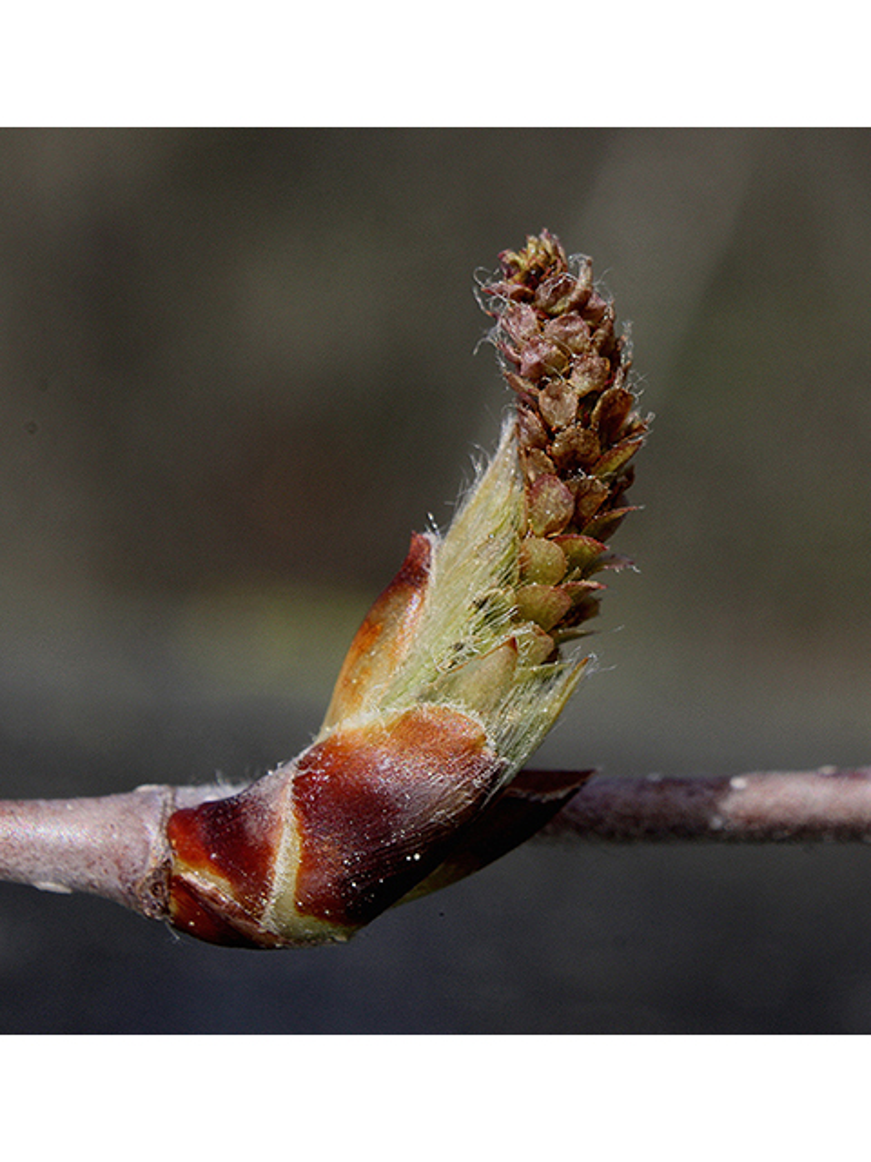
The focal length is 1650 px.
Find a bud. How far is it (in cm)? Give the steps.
Position in the image: (445, 656)
Edges: (287, 945), (614, 324)
Size in pixels = sqrt((614 - 287)^2 + (945 - 324)^2) = 702 px
True size ≈ 1.5 cm
Depth = focal length * true size / size in pixels = 1650 * 1.5 / 702 = 3.5 cm
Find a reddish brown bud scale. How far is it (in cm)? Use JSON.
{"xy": [385, 808], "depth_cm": 3.6}
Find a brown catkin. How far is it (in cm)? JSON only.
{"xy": [565, 427], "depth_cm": 3.4}
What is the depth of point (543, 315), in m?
0.034
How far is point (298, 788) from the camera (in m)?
0.037
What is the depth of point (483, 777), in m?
0.036
